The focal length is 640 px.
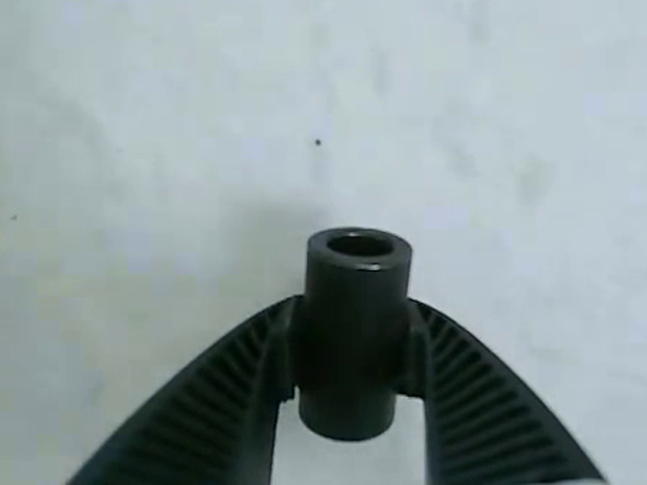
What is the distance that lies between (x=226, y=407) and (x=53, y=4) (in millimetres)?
91

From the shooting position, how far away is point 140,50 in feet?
0.444

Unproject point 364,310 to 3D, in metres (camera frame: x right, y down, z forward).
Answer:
(0.007, 0.012, 0.114)

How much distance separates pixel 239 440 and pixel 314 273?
0.106 ft

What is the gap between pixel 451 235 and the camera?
13.7cm

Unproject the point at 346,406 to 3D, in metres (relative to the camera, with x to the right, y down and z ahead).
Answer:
(0.004, 0.031, 0.121)

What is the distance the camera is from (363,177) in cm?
13.6

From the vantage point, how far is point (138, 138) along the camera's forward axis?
0.138 meters

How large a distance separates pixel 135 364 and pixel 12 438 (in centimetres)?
3.4

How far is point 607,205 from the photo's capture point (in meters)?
0.134

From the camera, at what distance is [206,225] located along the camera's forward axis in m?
0.141

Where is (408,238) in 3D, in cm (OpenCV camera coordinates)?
(1.8, -0.1, 13.8)

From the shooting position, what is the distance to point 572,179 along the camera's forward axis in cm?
13.3

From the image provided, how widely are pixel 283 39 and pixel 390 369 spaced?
7.0 centimetres

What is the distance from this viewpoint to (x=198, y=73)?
0.444 ft

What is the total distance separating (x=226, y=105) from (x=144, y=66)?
0.061ft

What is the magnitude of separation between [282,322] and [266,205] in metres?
0.029

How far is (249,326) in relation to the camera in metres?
0.120
